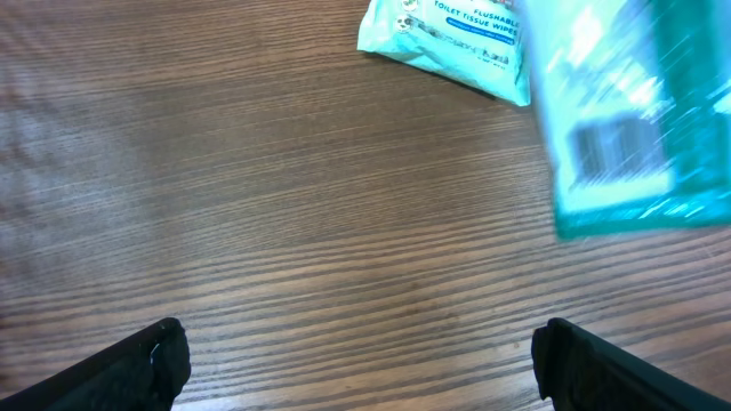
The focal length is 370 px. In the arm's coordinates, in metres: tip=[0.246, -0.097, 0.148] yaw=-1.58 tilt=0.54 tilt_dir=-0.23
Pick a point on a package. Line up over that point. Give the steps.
Package: at (455, 38)
Going straight down, the gripper lands at: (334, 272)
Error right in the image ≈ 0.078 m
Error up in the image ≈ 0.159 m
Image right, in the arm's axes = (cos(yaw), sin(yaw)) = (cos(-1.58), sin(-1.58)) = (-0.009, -1.000)
Image up, in the arm's axes = (-sin(yaw), cos(yaw)) = (1.000, -0.009)
Move = error right · image right + error up · image up = 0.078 · (-0.009, -1.000) + 0.159 · (1.000, -0.009) = (0.158, -0.079) m
Goal = tip + move = (0.246, -0.097) + (0.158, -0.079) = (0.404, -0.176) m
Distance to move = √(0.158² + (-0.079)²) = 0.177 m
Already lined up (within 0.02 m)? 0.177 ≥ 0.02, so no
